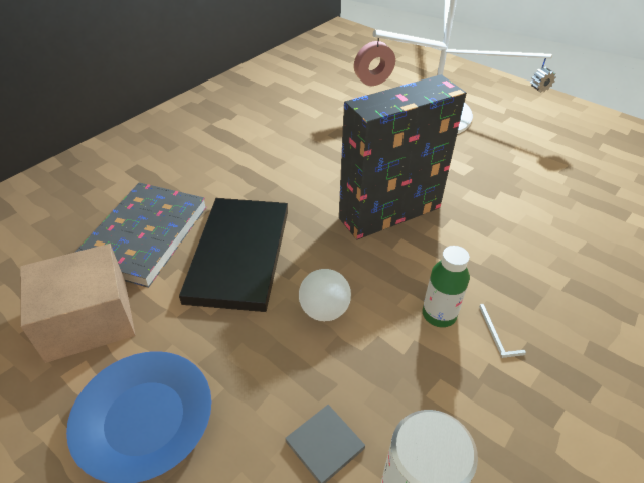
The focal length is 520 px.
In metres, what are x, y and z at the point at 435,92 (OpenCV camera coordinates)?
(0.149, -0.197, 0.684)

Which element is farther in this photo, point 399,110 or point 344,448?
point 399,110

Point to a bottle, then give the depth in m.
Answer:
(447, 288), 0.614 m

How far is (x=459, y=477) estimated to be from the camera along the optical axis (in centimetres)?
42.8

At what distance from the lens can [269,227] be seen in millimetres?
766

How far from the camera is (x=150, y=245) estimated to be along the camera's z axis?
0.739 m

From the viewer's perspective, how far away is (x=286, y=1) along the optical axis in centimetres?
119.1

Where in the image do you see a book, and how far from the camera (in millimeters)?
(147,229), 760 millimeters

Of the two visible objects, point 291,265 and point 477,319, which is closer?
point 477,319

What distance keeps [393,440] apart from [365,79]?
0.641 meters

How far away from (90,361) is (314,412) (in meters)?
0.279

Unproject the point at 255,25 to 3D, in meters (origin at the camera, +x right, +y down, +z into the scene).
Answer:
(-0.148, -0.479, 1.150)

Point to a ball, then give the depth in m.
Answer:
[324, 295], 0.628 m

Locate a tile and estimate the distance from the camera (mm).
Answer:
(325,444), 549 mm

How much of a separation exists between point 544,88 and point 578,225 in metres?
0.235

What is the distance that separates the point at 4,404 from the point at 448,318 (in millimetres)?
530

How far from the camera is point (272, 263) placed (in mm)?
716

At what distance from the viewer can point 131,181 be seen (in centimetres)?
87.0

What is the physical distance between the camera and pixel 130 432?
0.561 metres

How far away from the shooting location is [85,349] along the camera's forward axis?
2.081ft

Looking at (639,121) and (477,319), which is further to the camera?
(639,121)
